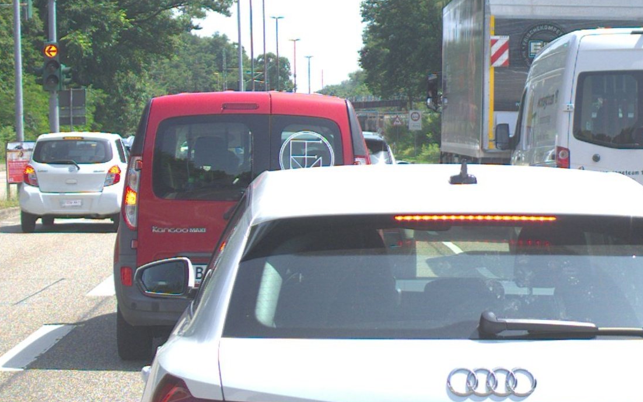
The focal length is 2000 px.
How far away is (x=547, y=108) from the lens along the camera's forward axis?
2409 centimetres

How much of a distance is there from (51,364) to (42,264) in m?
9.76

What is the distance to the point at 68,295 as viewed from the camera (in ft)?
61.3

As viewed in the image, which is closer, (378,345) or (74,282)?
(378,345)

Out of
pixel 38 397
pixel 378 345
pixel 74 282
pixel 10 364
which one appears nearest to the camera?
pixel 378 345

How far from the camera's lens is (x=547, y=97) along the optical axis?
24017 millimetres

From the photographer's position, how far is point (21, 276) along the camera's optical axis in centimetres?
2090

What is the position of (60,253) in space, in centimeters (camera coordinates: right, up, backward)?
(-323, -65, -2490)

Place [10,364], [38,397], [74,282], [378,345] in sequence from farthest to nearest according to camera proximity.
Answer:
[74,282], [10,364], [38,397], [378,345]

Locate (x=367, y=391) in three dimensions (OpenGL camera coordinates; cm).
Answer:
(10, -42, -449)

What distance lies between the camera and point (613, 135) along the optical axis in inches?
949

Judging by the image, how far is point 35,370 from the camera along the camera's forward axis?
12759mm

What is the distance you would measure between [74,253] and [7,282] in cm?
474

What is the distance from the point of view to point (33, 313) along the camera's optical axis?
54.8 ft

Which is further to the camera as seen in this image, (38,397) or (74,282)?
(74,282)

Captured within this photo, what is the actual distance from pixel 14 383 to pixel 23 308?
5.21m

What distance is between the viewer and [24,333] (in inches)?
595

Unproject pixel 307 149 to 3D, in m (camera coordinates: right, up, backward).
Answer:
(-0.09, 0.32, -12.67)

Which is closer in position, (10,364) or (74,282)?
(10,364)

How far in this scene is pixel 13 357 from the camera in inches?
534

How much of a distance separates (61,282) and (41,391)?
27.7 ft

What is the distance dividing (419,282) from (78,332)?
34.3 ft

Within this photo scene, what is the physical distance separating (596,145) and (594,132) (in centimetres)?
29
